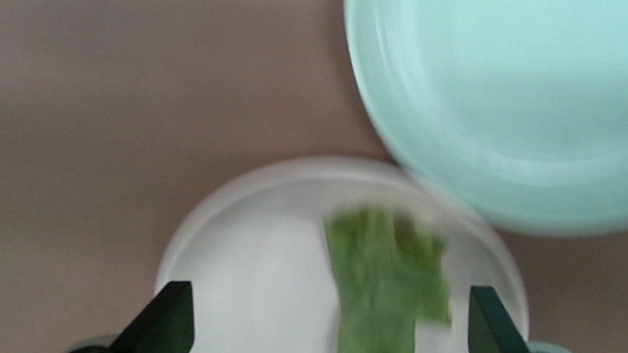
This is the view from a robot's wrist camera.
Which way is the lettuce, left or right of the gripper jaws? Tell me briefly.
Looks like right.
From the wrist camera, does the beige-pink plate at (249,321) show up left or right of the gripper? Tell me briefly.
Left for the beige-pink plate.
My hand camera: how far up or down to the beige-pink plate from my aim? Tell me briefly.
Nudge it 5.9 cm down.
